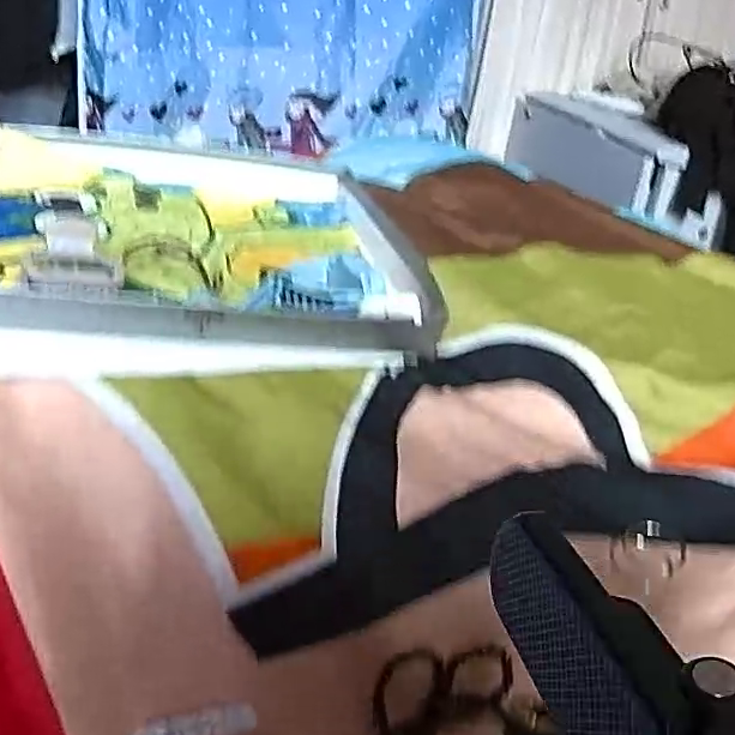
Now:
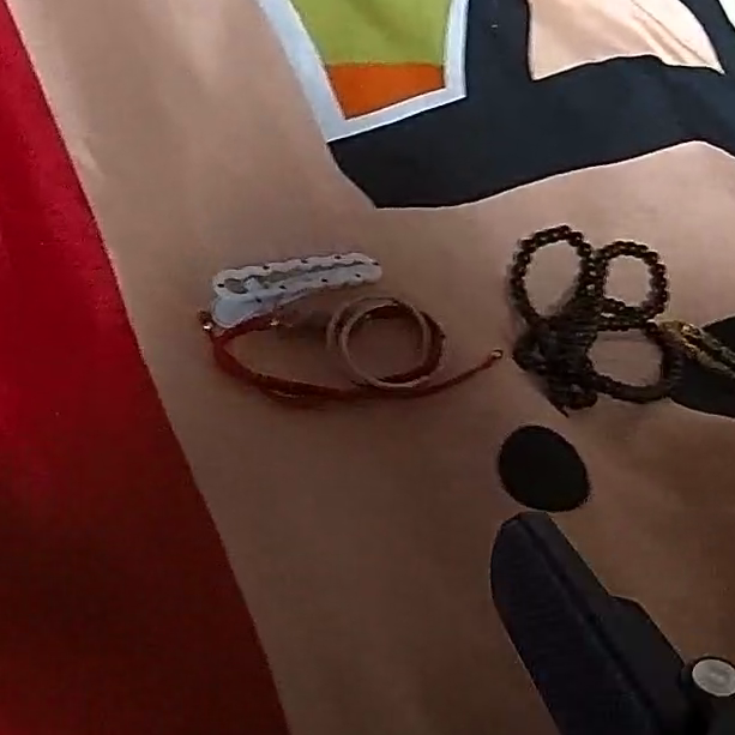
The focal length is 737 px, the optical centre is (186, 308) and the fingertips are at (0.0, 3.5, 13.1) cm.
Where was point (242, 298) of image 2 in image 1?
out of view
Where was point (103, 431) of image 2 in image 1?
out of view
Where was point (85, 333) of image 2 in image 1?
out of view
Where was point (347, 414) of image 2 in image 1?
out of view
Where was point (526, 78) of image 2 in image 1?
[393, 528]
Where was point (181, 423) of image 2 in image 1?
out of view
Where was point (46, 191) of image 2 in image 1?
[15, 672]
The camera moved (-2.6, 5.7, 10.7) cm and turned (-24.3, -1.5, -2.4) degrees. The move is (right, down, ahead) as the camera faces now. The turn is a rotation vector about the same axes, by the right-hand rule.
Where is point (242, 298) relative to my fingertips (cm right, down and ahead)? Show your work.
Match in image 1: out of view, so can't triangulate
Depth ≈ 20.5 cm
Right of the camera = (x - centre x) · depth / focal length = (242 - 186) · 20.5 / 737 = 1.6 cm
Down from the camera = (y - centre y) · depth / focal length = (298 - 308) · 20.5 / 737 = -0.3 cm
From the fingertips = (right, down, depth) - fingertips = (1.6, -0.3, 20.5) - (0.0, 3.5, 13.1) = (1.6, -3.8, 7.4) cm
Is that point where the fingertips would close? no
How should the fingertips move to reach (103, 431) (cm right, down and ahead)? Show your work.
Match in image 1: out of view, so can't triangulate
Depth ≈ 16.6 cm
Right of the camera = (x - centre x) · depth / focal length = (103 - 186) · 16.6 / 737 = -1.9 cm
Down from the camera = (y - centre y) · depth / focal length = (431 - 308) · 16.6 / 737 = 2.8 cm
From the fingertips = (right, down, depth) - fingertips = (-1.9, 2.8, 16.6) - (0.0, 3.5, 13.1) = (-1.9, -0.7, 3.5) cm
Is that point where the fingertips would close? no
